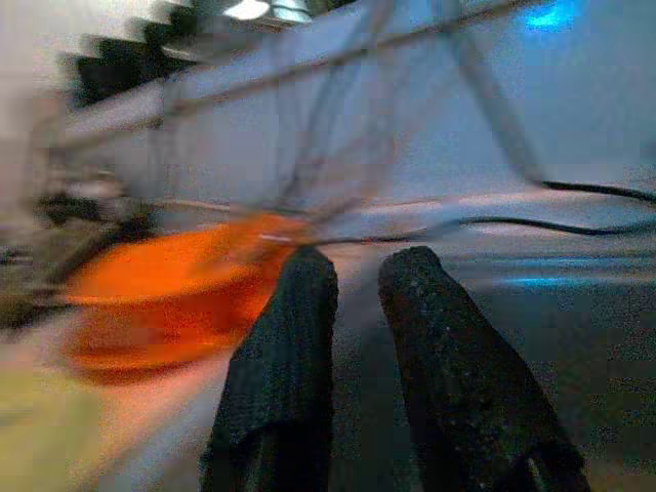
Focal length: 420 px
**Question:** Which of these two is further from the camera: the surface at (x=94, y=188), the surface at (x=28, y=353)?
**Answer:** the surface at (x=94, y=188)

**Question:** Which of these is closer to the viewer: the surface at (x=224, y=139) or the surface at (x=615, y=135)?
**Answer:** the surface at (x=615, y=135)

**Question:** Say the depth of the surface at (x=468, y=31). (in cm)
**Answer:** about 35.4 centimetres

**Question:** Need depth of the surface at (x=127, y=477) from the camera. (in cm)
**Answer:** about 19.1 centimetres

